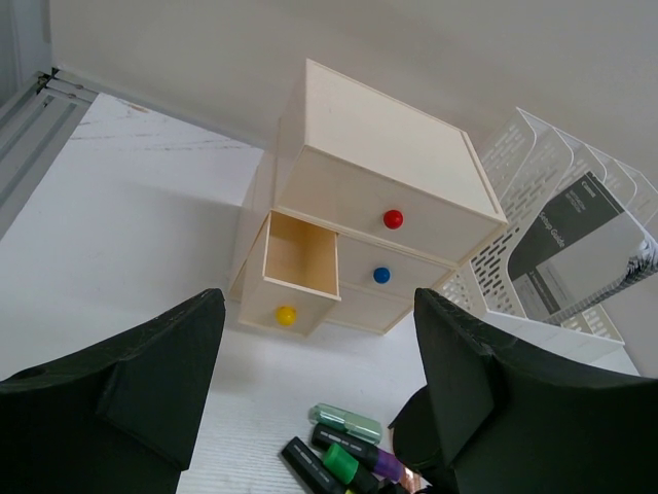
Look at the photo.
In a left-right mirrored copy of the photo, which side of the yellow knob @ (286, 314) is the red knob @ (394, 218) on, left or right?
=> left
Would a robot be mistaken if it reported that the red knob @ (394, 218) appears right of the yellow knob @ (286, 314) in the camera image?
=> no
